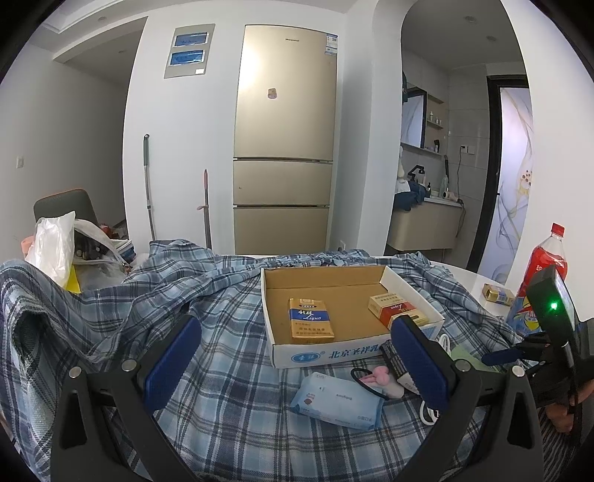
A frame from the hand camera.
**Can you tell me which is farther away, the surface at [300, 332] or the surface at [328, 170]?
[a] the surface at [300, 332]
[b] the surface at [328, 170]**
[b]

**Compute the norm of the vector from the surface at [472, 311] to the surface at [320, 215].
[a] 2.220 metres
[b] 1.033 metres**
[b]

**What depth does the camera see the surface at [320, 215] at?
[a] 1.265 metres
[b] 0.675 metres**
[a]

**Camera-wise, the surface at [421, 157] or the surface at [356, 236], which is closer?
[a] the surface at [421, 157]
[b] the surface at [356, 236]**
[b]

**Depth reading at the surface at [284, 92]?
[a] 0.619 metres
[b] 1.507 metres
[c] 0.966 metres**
[c]

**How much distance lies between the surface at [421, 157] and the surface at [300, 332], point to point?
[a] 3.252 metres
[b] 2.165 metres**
[b]

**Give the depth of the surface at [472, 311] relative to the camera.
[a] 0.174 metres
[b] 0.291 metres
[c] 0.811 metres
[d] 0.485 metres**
[b]

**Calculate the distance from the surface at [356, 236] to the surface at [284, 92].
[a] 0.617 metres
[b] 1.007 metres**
[b]

